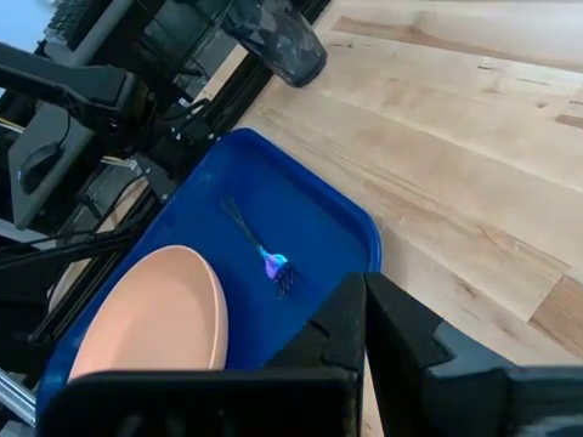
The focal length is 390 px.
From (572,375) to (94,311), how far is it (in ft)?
2.048

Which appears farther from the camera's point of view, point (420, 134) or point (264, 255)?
point (264, 255)

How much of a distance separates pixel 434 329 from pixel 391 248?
257mm

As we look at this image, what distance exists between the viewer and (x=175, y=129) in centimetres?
59.3

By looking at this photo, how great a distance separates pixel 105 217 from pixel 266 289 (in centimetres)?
47.4

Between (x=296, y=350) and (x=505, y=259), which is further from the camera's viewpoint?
(x=505, y=259)

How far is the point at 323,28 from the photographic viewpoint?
1.818 ft

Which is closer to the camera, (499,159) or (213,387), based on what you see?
(213,387)

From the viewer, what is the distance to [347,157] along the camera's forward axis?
15.88 inches

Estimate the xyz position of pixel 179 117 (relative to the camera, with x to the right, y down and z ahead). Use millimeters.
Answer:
(-170, -155, 623)

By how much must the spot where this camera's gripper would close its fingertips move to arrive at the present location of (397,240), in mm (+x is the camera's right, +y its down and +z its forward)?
(67, 0, 211)

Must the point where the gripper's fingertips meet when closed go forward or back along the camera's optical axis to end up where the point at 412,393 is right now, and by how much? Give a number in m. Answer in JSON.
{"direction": "back", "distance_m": 0.046}

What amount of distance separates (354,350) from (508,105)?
317mm

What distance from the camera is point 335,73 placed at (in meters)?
0.487

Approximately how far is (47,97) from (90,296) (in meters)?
0.284

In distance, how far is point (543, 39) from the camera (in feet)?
1.021

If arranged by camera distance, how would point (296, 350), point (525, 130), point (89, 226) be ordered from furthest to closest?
point (89, 226) → point (525, 130) → point (296, 350)

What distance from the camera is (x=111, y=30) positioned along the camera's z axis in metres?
0.825

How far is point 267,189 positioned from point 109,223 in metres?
0.383

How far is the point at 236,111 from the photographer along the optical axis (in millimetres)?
591

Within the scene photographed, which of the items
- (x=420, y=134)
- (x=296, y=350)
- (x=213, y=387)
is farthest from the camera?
(x=420, y=134)

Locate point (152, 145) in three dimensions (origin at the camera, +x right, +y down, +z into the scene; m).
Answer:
(-0.186, -0.099, 0.553)

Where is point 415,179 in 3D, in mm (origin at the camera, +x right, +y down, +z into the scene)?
(109, -34, 334)

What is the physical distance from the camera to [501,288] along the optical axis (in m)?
0.249

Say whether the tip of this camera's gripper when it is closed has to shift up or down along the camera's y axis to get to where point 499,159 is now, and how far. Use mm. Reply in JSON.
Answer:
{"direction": "up", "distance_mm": 64}

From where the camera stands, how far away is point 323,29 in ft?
1.812

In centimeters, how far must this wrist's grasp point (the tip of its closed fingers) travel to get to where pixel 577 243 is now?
20.0
